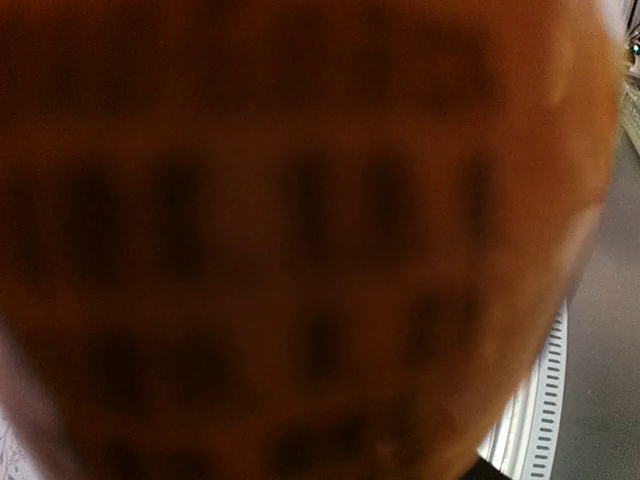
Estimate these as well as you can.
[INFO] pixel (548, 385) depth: 32.2cm.
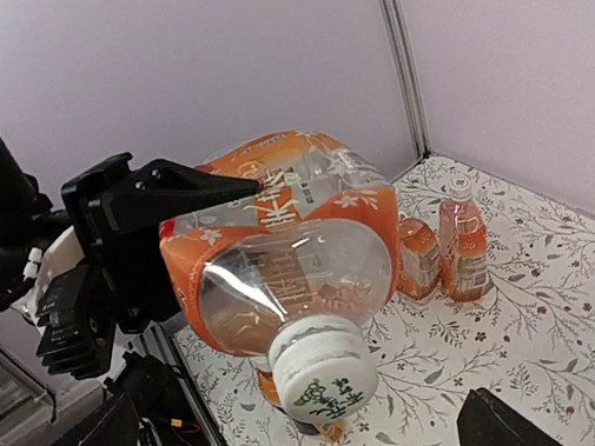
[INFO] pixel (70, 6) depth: 46.8cm.
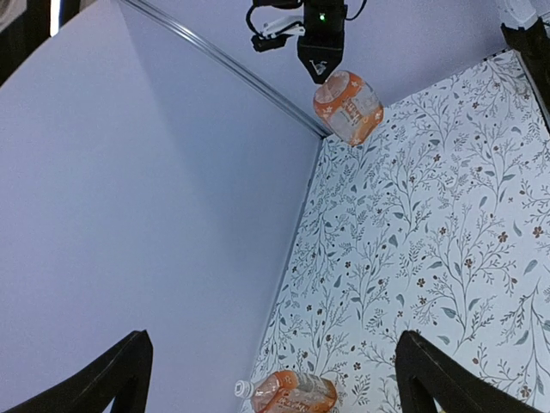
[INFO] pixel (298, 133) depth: 102.2cm.
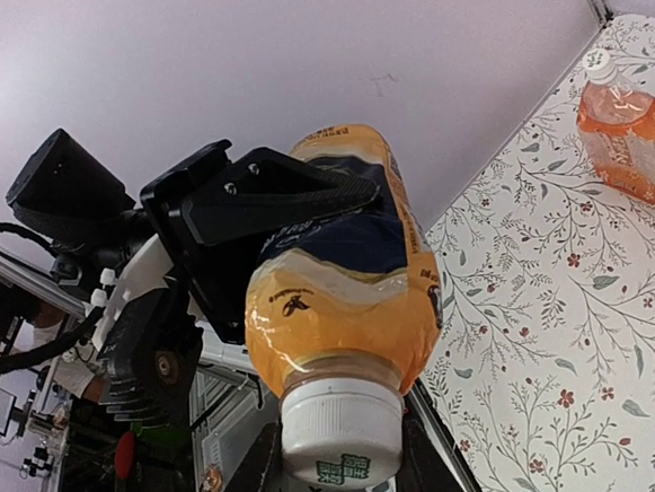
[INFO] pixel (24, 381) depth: 238.5cm.
